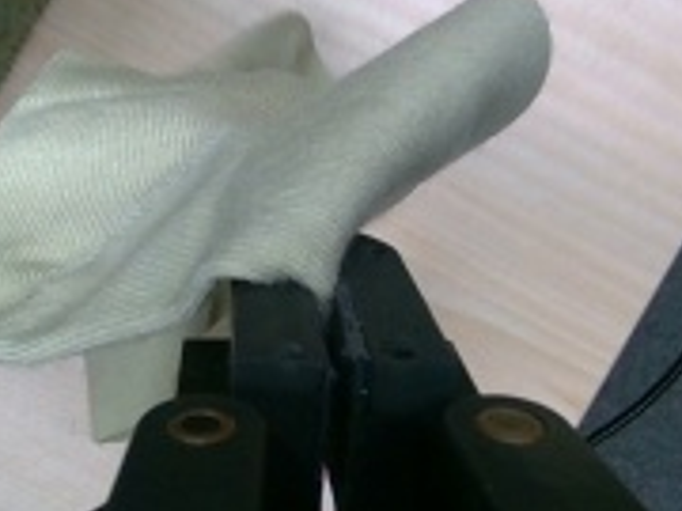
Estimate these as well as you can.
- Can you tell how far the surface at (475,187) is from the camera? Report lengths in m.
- 0.248m
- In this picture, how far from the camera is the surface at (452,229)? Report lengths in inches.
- 9.8in
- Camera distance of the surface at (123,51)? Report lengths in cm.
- 23.4cm
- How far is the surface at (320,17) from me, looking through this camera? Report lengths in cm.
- 24.0cm
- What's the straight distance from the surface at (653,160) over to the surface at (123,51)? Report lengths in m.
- 0.159m
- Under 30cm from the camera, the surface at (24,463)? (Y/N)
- Y
